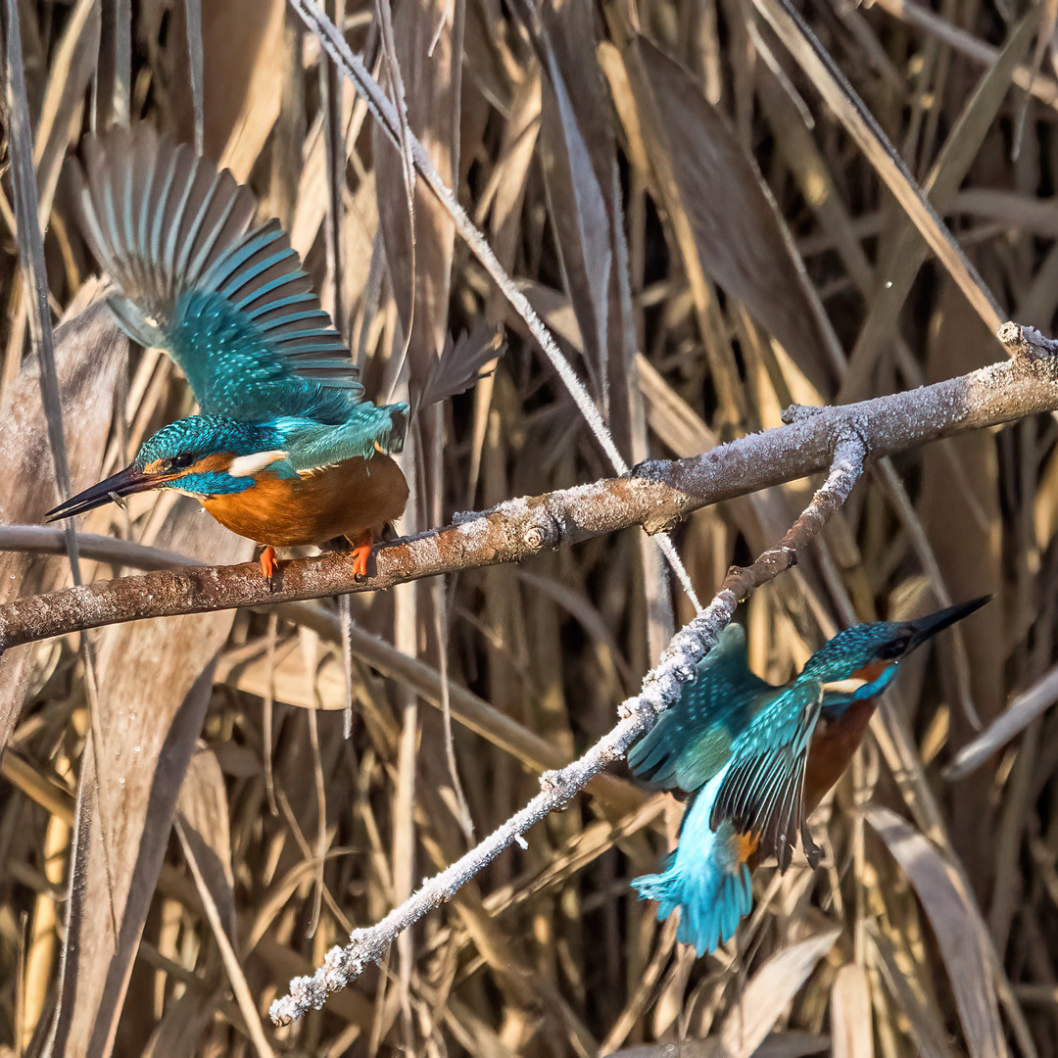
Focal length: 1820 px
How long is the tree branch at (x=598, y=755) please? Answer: Probably 205 millimetres.
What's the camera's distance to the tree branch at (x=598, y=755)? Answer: 454 millimetres from the camera.
